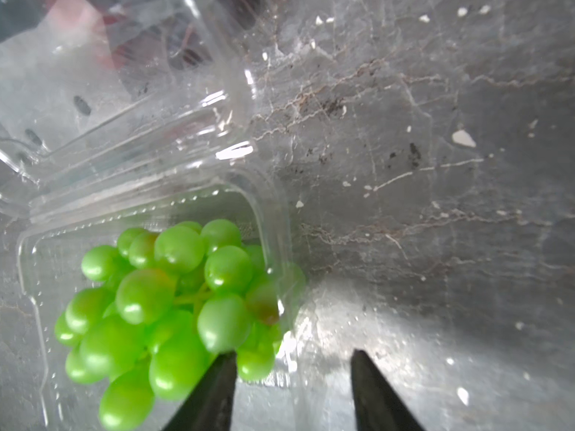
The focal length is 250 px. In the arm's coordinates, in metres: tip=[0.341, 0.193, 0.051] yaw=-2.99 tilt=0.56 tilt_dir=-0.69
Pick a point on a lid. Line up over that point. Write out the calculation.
Lid: pixel (101, 88)
Where the gripper would land: (327, 316)
Offset right in the picture: about -0.174 m
Offset up in the picture: about 0.137 m
Picture right, in the arm's axes = (cos(yaw), sin(yaw)) = (cos(-2.99), sin(-2.99)) = (-0.989, -0.151)
Picture up, in the arm's axes = (-sin(yaw), cos(yaw)) = (0.151, -0.989)
Move = offset right * picture right + offset up * picture up = -0.174 * (-0.989, -0.151) + 0.137 * (0.151, -0.989) = (0.193, -0.109) m
Goal = tip + move = (0.341, 0.193) + (0.193, -0.109) = (0.534, 0.084) m
Distance to move = sqrt(0.193^2 + (-0.109)^2) = 0.222 m
Lined up already (within 0.02 m)? 0.222 >= 0.02, so no
